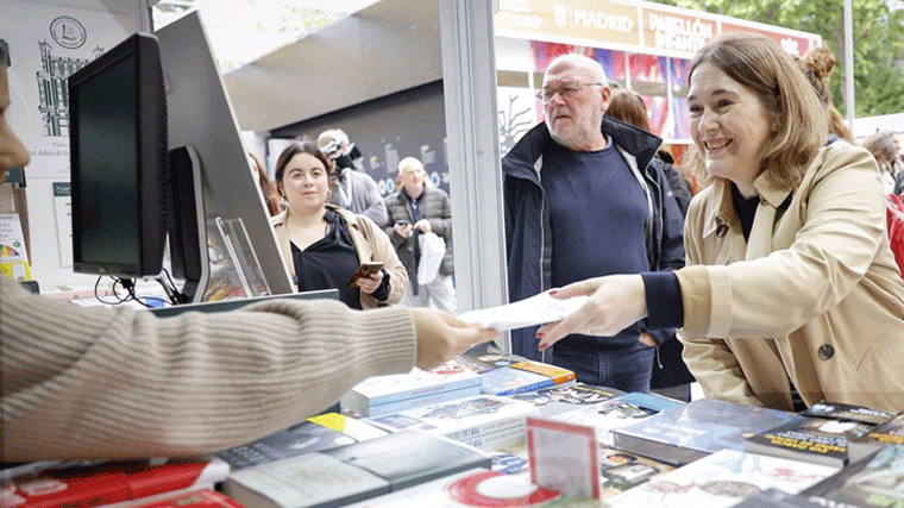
Tell me how far it is between the dark trousers located at (608, 365) and the woman holding phone located at (331, 237). Use cm. A rough figure will do. Write numbers in words.
One hundred eighteen centimetres.
Can u tell how long the book cover located at (696, 430) is
Use cm. A rough figure will do. Write numbers in words.
Thirty-one centimetres.
Could you tell me how far apart the book cover located at (696, 430) and the monitor stand located at (187, 226) really are, in cm? A rough figure will do. Write numbers in words.
One hundred seven centimetres.
